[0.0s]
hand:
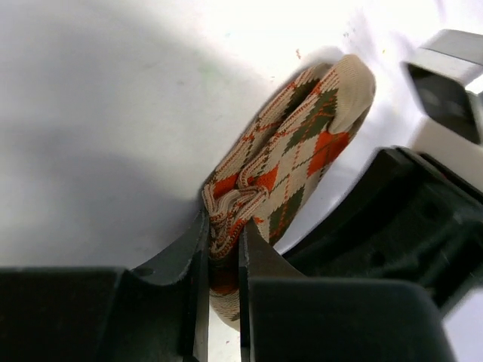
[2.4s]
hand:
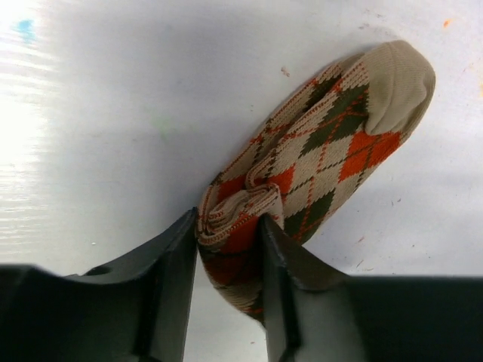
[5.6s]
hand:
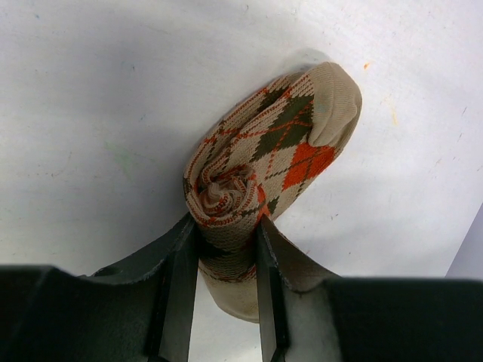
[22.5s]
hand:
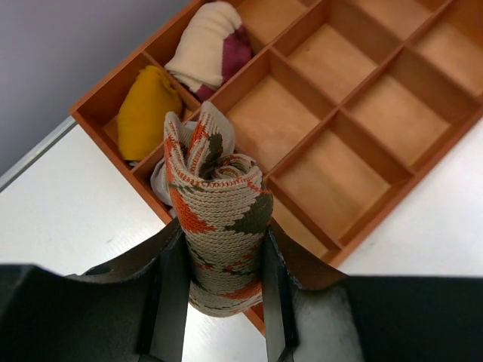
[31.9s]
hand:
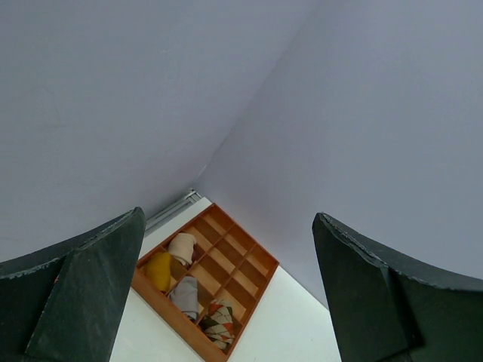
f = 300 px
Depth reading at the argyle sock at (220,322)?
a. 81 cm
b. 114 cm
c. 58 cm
c
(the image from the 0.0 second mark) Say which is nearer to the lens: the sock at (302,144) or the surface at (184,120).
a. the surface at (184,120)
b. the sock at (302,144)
a
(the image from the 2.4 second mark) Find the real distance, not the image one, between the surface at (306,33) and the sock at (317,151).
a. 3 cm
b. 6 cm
b
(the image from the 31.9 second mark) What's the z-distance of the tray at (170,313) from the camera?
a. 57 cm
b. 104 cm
a
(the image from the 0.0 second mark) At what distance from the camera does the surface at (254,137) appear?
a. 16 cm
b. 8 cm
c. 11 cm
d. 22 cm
a
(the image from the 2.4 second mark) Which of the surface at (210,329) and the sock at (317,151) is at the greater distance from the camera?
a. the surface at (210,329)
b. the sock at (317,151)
a
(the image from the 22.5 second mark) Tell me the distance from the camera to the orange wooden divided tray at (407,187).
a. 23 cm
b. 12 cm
a
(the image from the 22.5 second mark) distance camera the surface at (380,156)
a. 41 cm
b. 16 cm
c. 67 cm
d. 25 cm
d
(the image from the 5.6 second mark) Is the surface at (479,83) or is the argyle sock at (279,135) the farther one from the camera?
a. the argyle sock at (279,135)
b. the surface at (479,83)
b
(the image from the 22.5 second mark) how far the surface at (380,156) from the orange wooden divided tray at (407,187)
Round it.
4 cm
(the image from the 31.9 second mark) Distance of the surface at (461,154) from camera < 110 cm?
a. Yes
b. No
a
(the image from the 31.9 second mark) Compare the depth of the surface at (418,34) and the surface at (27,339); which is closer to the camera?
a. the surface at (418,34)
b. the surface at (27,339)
b
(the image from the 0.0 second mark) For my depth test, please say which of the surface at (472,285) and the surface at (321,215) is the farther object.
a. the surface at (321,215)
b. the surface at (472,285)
a
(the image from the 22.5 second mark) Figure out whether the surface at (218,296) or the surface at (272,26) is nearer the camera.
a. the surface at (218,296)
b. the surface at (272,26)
a
